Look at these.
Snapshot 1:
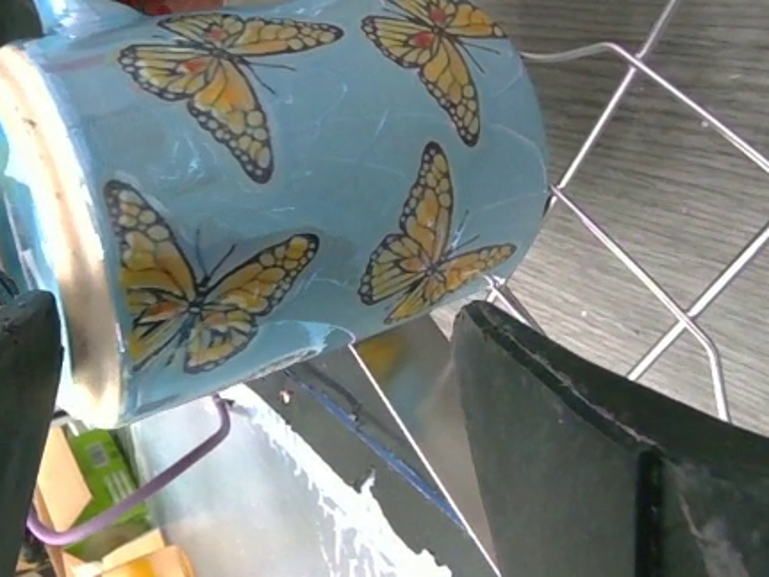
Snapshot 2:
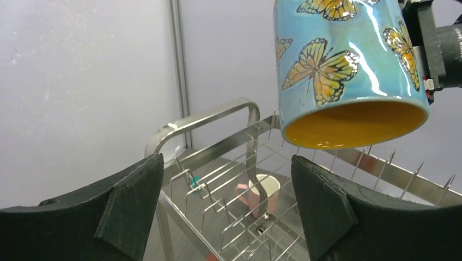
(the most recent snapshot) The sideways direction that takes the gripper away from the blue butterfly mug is left.
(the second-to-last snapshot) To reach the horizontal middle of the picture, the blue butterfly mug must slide right.
